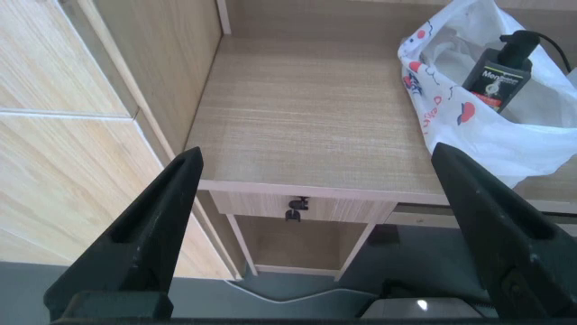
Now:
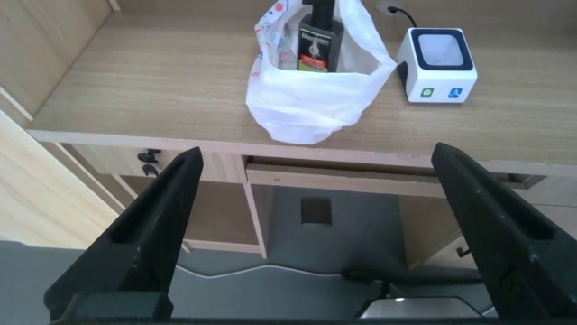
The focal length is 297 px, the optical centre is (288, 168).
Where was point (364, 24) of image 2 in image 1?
[540, 57]
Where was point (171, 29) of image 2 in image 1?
[293, 55]
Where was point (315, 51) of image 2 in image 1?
[493, 89]
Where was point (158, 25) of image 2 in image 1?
[277, 51]
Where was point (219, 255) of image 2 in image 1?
[288, 278]
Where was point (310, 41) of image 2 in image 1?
[492, 80]
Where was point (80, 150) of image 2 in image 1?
[215, 195]
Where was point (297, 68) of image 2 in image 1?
hidden
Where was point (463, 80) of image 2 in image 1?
out of view
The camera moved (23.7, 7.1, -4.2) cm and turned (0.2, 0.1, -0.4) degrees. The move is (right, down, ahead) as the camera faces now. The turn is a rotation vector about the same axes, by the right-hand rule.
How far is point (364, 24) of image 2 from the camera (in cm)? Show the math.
Same point in image 1: (540, 57)
Lens distortion: small
Corrected for the turn = (540, 57) rotated by (-0.2, -0.1, 0.4) degrees = (540, 60)
Parallax in x = 540 - 364 = 176 px
Pixels from centre = 540 - 288 = 252 px
Depth = (focal length × move right - pixels from centre × move ahead) / parallax = (297 × 23.7 - 252 × (-4.2)) / 176 = (7038.9 - (-1058.4)) / 176 = 8097.3 / 176 = 46.0 cm
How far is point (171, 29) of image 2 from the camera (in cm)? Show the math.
Same point in image 1: (293, 55)
Lens distortion: small
Corrected for the turn = (293, 55) rotated by (-0.2, -0.1, 0.4) degrees = (293, 56)
Parallax in x = 293 - 171 = 122 px
Pixels from centre = 293 - 288 = 5 px
Depth = (focal length × move right - pixels from centre × move ahead) / parallax = (297 × 23.7 - 5 × (-4.2)) / 122 = (7038.9 - (-21)) / 122 = 7059.9 / 122 = 57.9 cm
